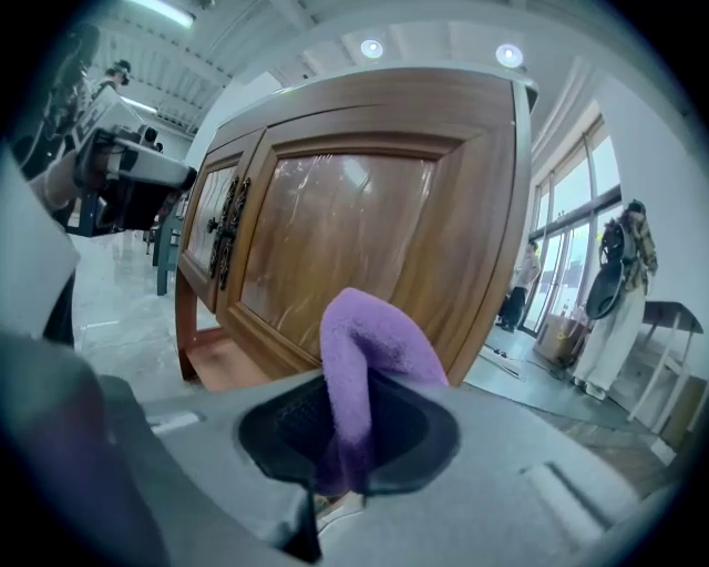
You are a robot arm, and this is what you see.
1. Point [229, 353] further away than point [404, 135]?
yes
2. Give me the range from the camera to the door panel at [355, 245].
about 4.9 in
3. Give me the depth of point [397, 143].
about 4.1 in
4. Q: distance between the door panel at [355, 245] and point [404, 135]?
about 3.7 in
